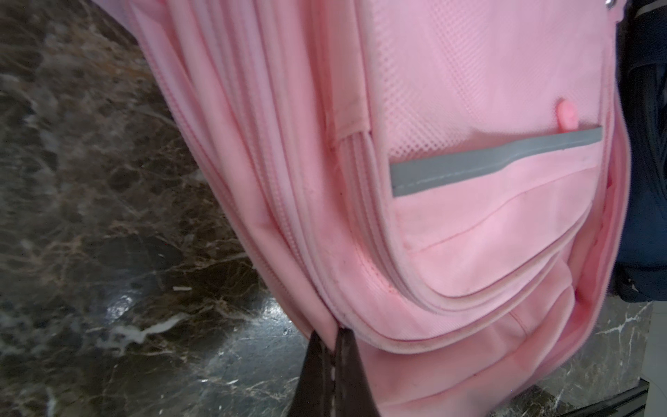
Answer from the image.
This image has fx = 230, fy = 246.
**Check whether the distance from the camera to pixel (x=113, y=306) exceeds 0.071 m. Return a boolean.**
true

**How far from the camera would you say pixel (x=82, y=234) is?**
0.092 m, roughly.

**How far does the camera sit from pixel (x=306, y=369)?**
The depth is 0.071 m.

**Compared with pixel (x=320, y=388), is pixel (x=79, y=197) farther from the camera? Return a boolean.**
true

